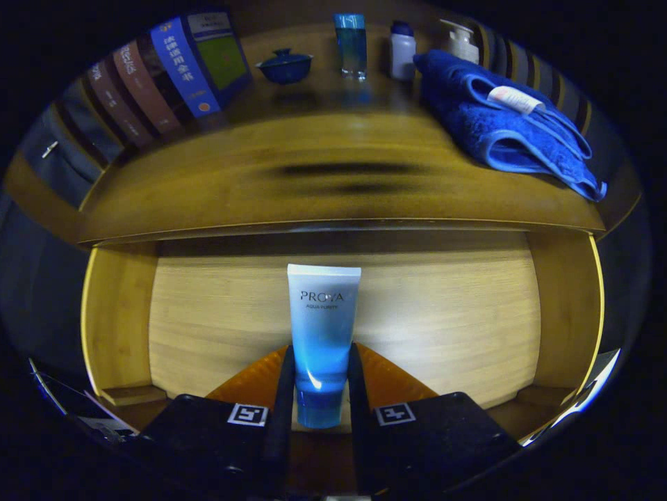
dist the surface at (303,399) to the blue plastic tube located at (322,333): 5.4 centimetres
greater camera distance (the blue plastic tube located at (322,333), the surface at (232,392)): the blue plastic tube located at (322,333)
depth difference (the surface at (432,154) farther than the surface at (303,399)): 2.7 centimetres
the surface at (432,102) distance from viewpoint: 16.0 centimetres
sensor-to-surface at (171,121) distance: 18.5 centimetres
